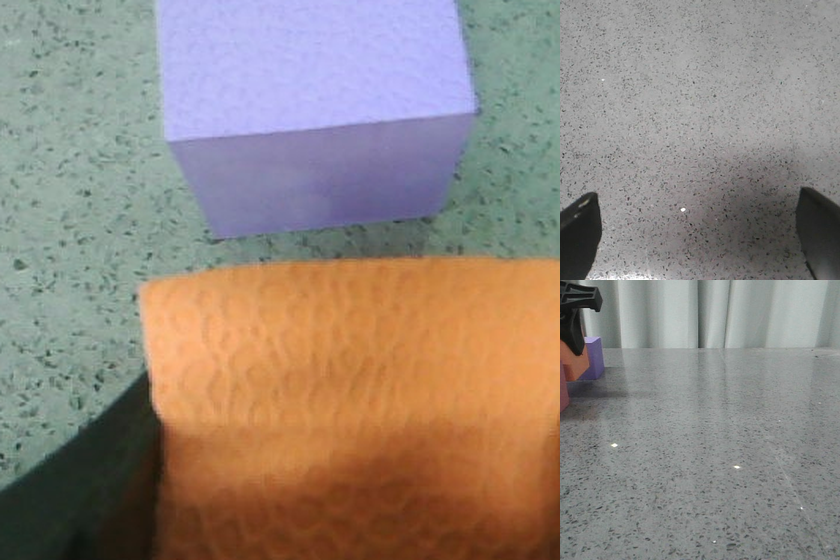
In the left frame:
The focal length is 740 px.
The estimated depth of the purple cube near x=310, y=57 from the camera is 14.2 cm.
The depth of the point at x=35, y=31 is 21.6 cm.
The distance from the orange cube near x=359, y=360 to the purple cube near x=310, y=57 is 7.1 cm.
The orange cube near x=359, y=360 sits 9.6 cm from the camera.
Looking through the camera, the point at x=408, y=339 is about 9.6 cm away.
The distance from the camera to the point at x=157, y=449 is 9.6 cm.
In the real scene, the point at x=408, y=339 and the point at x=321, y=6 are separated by 7.9 cm, point to point.
